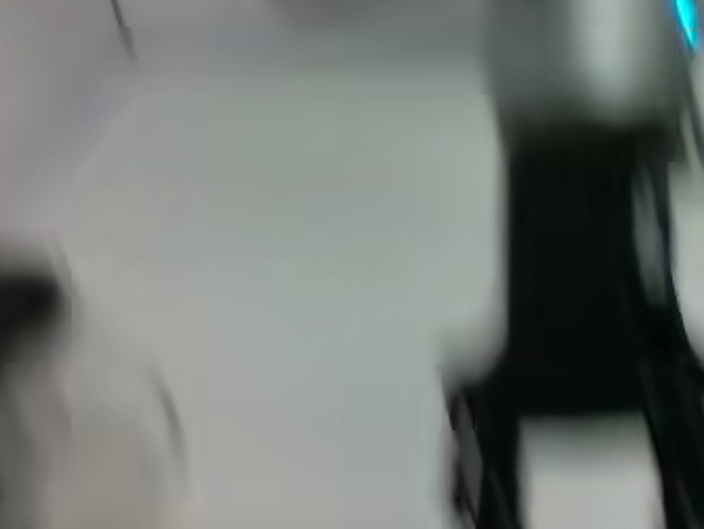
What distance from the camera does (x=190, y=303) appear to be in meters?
0.629

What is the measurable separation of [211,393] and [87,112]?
278 mm

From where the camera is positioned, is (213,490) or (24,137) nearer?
(213,490)

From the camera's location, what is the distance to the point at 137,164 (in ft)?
2.409

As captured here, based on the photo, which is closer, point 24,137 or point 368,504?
point 368,504

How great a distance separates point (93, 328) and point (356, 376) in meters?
0.134

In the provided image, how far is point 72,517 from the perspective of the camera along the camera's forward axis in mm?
531

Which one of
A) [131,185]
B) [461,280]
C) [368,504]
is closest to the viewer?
[368,504]

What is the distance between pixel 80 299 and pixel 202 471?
0.143m

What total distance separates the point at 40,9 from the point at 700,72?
0.387 m

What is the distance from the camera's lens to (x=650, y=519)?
19.06 inches

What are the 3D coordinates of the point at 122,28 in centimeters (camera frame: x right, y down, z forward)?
(-15.3, -15.9, 87.2)

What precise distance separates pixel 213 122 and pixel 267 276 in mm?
157

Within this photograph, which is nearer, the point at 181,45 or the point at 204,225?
the point at 204,225

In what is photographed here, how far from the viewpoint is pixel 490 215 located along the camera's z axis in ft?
2.115

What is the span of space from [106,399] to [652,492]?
24.0 centimetres

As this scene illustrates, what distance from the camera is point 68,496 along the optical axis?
538mm

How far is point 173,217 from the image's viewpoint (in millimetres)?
690

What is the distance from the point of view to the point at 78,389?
1.926ft

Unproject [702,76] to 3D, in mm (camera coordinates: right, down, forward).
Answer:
(201, -108, 718)

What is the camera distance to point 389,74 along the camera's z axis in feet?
2.536

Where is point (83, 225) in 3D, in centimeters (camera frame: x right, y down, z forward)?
(-14.2, -2.1, 69.5)

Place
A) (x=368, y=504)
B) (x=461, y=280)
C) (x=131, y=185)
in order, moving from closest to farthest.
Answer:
(x=368, y=504)
(x=461, y=280)
(x=131, y=185)
